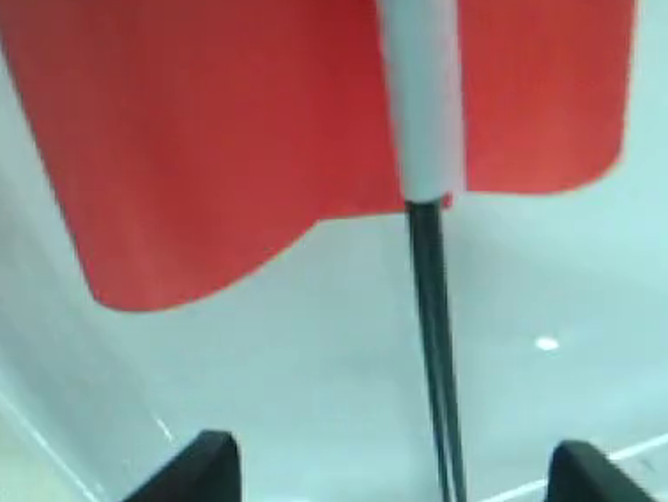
In camera coordinates, pixel x=345, y=366 has a depth of 6.7 in.
The scene depth at pixel x=106, y=361 is 6.2 in.
The z-distance from the camera to pixel x=78, y=435 is 6.7 in.
The estimated depth of pixel x=96, y=352 from the camera is 6.2 in.
The distance from the camera to pixel x=509, y=227 is 6.1 in.
